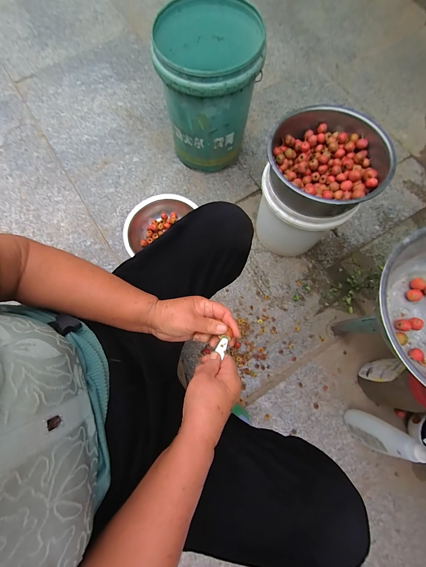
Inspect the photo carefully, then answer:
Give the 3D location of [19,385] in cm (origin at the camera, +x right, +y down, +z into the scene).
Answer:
(-16.5, 8.8, 20.1)

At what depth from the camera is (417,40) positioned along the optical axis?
1.288m

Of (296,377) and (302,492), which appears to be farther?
(296,377)

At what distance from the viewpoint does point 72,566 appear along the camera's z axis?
19.6cm

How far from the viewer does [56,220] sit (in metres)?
0.940

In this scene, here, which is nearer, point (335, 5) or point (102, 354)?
point (102, 354)

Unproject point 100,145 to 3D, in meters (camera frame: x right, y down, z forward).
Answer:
(-0.468, -0.564, 1.050)

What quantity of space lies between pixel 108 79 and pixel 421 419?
5.720 feet

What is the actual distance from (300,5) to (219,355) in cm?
190.7

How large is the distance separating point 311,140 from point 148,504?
0.809m

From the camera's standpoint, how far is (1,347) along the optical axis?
0.686 feet

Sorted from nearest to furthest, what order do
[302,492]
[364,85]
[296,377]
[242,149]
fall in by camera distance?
1. [302,492]
2. [296,377]
3. [242,149]
4. [364,85]

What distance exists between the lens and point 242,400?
2.406ft

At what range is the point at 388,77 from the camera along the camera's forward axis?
1.204 metres

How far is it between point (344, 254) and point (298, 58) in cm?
103.1

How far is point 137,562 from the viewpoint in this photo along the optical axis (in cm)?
21.2

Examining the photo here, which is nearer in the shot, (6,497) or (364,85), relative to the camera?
(6,497)

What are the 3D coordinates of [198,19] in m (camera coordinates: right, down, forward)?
(-0.044, -0.797, 0.806)

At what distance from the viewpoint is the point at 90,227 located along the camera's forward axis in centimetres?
92.8

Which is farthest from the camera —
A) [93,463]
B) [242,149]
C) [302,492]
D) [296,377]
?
[242,149]

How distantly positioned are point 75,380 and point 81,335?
9.6 cm

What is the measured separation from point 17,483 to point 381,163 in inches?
34.36

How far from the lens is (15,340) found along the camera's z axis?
22.4 centimetres
